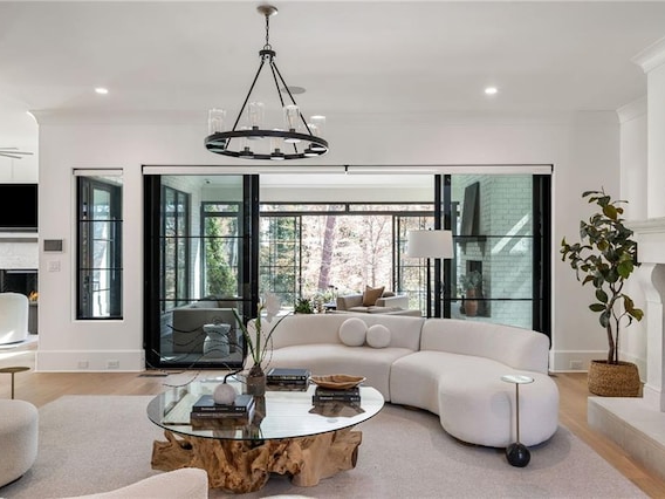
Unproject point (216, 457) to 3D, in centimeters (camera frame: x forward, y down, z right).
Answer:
(287, 113, -63)

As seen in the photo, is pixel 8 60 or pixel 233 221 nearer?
pixel 8 60

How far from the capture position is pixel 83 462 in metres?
3.29

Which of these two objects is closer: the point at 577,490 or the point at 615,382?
the point at 577,490

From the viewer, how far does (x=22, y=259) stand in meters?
8.61

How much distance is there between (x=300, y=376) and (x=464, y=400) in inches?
43.6

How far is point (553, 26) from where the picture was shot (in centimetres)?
348

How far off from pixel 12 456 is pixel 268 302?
63.3 inches

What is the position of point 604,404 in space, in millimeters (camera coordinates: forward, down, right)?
(3819, 1139, 1999)

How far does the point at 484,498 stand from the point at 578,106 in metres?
4.29

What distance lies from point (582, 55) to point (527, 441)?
2893 mm

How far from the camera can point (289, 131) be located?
10.5 feet

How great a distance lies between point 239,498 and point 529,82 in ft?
13.4

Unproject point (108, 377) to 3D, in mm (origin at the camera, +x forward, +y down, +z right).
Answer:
(5590, 1349, -2357)

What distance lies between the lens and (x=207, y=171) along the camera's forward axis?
5.95m

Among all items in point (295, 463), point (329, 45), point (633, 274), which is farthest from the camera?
point (633, 274)

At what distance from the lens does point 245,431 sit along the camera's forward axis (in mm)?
2686

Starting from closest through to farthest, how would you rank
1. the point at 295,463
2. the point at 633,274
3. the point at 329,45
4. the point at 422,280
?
the point at 295,463 < the point at 329,45 < the point at 633,274 < the point at 422,280

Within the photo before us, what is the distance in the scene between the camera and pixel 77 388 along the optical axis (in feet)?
16.9

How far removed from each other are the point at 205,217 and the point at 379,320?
243cm

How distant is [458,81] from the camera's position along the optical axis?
184 inches

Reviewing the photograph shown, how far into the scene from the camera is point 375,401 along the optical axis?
10.6 ft
